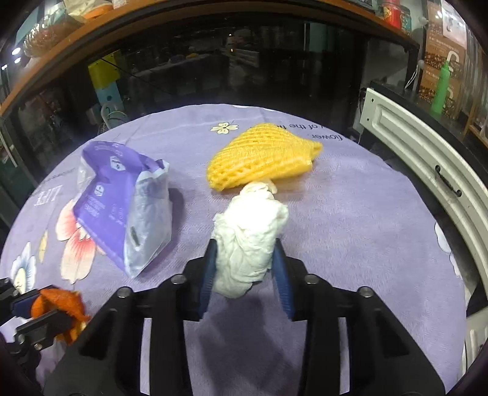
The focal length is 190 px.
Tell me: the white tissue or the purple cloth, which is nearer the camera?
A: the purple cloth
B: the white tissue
B

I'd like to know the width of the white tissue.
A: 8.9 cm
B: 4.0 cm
B

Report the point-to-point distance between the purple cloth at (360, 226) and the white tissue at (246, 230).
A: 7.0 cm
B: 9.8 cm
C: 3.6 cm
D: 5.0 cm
B

